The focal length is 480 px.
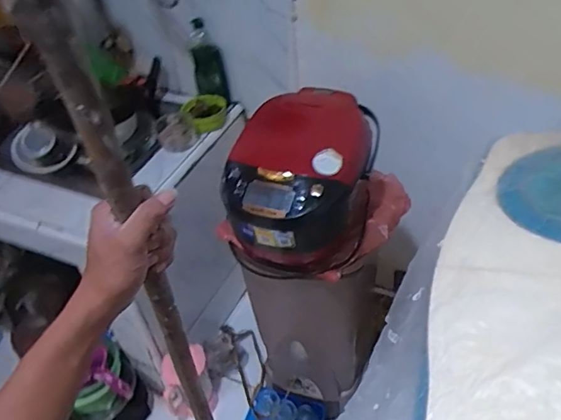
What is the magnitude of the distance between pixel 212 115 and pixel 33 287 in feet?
2.657

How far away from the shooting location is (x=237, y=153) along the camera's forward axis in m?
0.963

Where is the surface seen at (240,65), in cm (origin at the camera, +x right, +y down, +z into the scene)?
(-11.9, -43.3, 145.3)

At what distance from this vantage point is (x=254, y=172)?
88.9 centimetres

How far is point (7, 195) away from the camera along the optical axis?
1.264 m

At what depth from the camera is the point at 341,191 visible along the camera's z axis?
2.794 feet

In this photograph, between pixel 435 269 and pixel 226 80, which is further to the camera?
pixel 226 80

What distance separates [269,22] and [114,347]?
3.285 ft

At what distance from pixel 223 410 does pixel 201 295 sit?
341mm

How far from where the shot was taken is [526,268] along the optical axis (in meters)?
0.700

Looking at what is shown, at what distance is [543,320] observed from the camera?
2.040 ft

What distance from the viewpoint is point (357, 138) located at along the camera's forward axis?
93.4 cm

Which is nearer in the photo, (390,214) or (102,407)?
(390,214)

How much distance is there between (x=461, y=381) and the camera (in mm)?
601

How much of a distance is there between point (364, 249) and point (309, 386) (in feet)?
1.695

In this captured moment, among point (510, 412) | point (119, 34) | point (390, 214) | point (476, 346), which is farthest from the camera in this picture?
point (119, 34)

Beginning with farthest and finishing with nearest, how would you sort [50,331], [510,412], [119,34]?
[119,34], [510,412], [50,331]

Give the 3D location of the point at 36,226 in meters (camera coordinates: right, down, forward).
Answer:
(-0.579, 0.038, 1.188)

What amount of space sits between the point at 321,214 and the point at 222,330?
0.927 meters

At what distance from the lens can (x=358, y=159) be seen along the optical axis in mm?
907

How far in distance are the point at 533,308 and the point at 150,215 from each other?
526 mm

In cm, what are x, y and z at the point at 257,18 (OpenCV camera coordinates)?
(-6.2, -52.5, 132.5)

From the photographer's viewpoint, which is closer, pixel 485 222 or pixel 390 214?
pixel 485 222
